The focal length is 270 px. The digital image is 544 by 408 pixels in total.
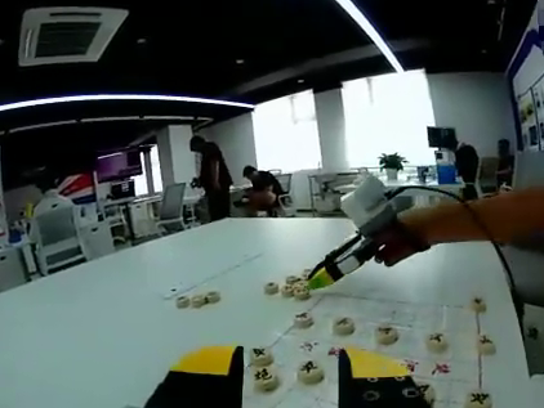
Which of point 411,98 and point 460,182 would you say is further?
point 411,98

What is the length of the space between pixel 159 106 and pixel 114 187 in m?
2.820

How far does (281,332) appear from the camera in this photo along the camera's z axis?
333 millimetres

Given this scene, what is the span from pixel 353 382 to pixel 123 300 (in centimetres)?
54.3

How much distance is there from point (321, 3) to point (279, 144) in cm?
344.9

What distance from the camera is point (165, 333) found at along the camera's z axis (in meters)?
0.351

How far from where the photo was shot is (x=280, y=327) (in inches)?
13.62

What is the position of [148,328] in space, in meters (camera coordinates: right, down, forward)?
(-0.197, 0.192, 0.366)

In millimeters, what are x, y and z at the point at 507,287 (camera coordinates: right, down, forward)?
(386, 128, 306)

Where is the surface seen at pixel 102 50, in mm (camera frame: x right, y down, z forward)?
(-1673, -1547, 1984)

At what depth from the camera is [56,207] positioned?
1.868 metres

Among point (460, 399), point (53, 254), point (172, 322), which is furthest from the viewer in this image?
point (53, 254)

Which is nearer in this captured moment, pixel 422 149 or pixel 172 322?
pixel 172 322

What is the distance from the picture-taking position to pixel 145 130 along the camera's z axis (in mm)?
6272

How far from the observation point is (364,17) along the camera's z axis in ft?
7.424

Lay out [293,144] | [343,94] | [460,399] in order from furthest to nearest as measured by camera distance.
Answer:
[293,144] → [343,94] → [460,399]

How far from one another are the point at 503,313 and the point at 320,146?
505.7 cm

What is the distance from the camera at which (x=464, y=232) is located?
1.113ft

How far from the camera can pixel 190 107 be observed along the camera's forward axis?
5588 mm

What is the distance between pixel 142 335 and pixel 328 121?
16.735 feet

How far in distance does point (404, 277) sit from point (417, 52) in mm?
4496

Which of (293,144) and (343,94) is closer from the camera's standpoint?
(343,94)

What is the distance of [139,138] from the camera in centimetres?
638.3
